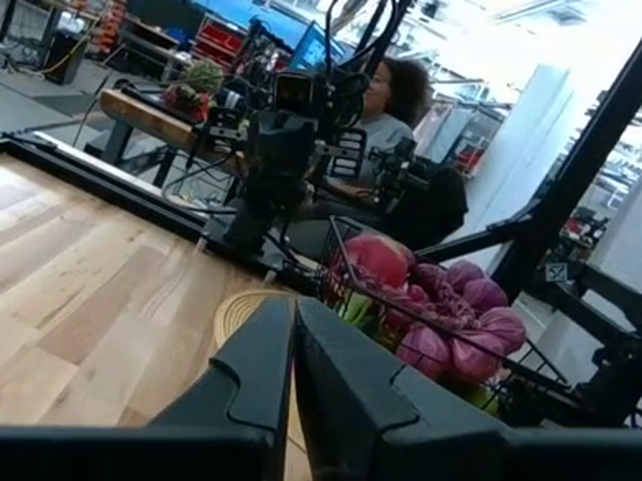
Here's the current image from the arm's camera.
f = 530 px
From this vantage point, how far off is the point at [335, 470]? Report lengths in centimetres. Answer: That's 7.6 centimetres.
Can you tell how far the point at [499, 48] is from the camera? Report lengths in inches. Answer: That's 199.6 inches.
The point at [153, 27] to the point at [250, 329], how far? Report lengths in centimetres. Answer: roughly 563.2 centimetres
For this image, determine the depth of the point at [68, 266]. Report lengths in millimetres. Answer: Estimated at 505 millimetres.
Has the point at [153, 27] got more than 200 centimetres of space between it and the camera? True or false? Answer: true
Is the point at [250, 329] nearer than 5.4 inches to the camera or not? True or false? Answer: true
